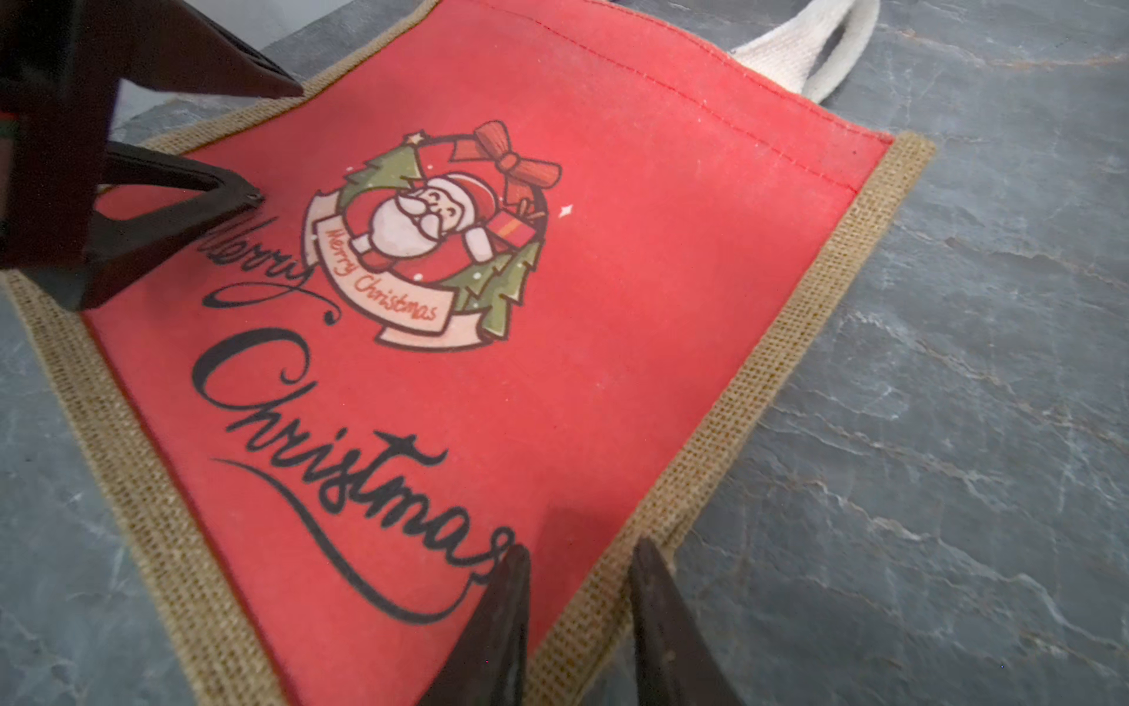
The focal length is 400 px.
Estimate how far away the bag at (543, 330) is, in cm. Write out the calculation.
Physical span ~ 32.0 cm
Opposite edges: (122, 525), (931, 153)
Span in the image = sqrt((931 - 122)**2 + (525 - 153)**2) = 890 px
Depth = focal length * physical span / span in the image = 400 * 32.0 / 890 = 14.4 cm
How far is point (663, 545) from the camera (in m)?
0.110
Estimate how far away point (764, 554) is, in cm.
11.3
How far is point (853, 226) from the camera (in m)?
0.152
